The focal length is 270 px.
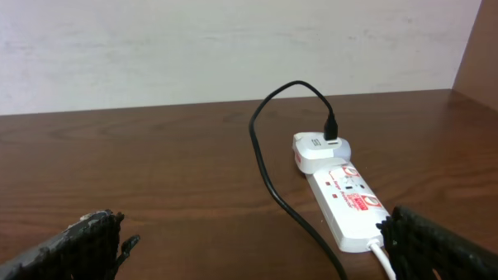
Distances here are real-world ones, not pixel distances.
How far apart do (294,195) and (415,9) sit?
503 millimetres

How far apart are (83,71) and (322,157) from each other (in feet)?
1.696

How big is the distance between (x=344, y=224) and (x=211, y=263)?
14.2cm

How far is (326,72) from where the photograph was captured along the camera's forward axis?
614 millimetres

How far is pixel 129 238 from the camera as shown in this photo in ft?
0.980

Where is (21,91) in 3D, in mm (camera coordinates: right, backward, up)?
(-487, -562, 104)

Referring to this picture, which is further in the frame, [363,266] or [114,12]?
[114,12]

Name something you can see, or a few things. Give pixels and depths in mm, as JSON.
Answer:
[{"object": "white red-marked power strip", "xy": [348, 206], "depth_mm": 296}]

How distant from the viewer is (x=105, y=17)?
50.8 centimetres

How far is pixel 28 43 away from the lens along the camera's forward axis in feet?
1.694

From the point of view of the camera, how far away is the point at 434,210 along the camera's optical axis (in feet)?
1.055

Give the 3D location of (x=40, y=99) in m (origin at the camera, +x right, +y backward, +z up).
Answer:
(-0.454, -0.575, 0.088)

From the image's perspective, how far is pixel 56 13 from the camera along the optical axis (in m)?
0.496

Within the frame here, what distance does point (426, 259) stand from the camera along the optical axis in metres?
0.071

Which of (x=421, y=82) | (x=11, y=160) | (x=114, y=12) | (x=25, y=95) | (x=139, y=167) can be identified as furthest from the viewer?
(x=421, y=82)

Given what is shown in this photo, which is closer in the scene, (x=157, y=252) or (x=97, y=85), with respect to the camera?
(x=157, y=252)

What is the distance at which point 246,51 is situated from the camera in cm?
57.1

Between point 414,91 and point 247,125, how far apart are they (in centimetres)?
43.7
